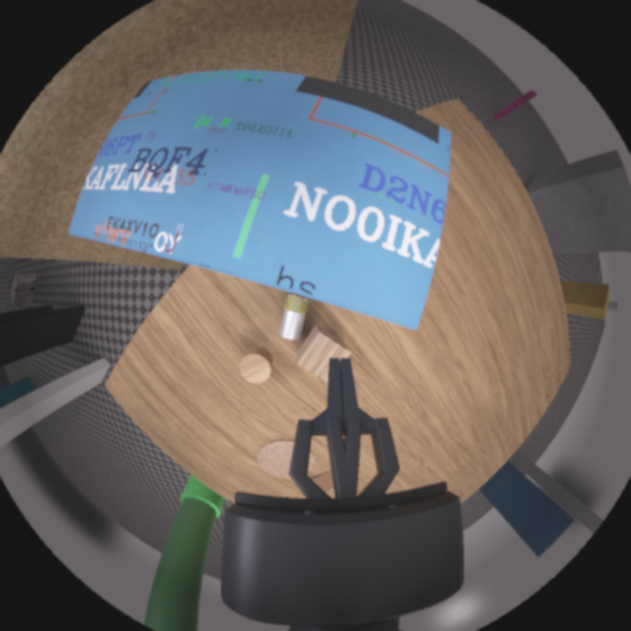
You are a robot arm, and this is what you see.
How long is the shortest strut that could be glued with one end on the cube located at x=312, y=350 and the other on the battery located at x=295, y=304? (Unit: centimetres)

0.9 cm.

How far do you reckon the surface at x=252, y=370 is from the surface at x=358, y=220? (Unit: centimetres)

23.0 cm.

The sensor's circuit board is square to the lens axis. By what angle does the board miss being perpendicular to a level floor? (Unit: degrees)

81°.

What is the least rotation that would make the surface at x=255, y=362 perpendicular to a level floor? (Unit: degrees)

90°.

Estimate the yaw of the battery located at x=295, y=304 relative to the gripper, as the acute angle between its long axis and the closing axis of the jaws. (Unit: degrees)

78°.

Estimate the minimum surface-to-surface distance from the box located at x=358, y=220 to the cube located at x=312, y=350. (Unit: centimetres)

3.8 cm.

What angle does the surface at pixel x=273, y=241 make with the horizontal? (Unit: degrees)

0°.

